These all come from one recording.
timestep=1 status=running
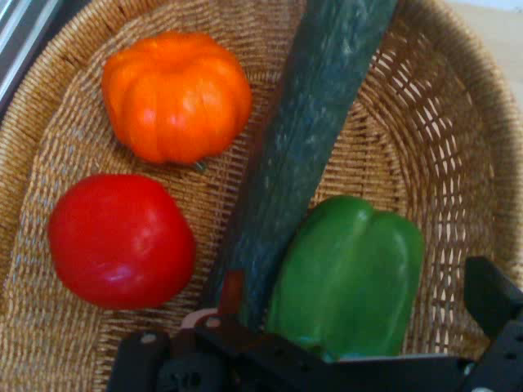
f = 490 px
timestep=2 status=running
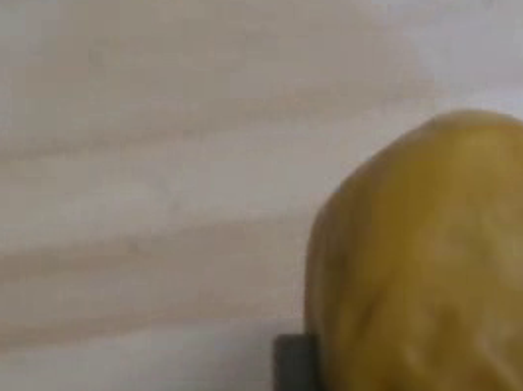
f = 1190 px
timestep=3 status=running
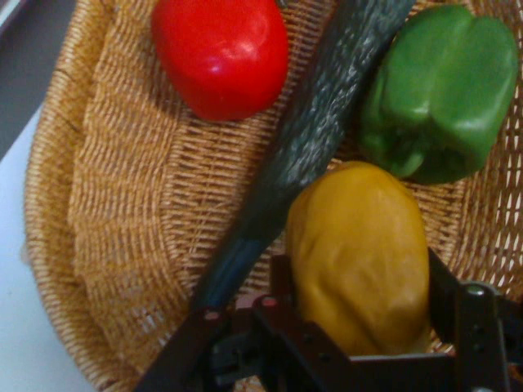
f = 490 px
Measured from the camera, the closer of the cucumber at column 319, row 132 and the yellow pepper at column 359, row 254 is the yellow pepper.
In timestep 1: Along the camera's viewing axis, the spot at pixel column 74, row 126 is 298 mm out.
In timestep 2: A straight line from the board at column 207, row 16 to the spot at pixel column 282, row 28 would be 20 mm long.
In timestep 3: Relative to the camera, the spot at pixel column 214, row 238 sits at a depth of 280 mm.
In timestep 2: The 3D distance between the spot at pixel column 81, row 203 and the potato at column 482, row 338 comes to 161 mm.
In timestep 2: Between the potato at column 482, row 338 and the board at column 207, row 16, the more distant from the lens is the board.
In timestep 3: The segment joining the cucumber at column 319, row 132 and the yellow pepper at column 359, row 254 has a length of 106 mm.
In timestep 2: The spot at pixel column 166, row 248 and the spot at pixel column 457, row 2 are 101 mm apart.
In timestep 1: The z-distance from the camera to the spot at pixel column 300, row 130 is 236 mm.
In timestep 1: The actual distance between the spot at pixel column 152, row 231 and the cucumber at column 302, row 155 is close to 83 mm.
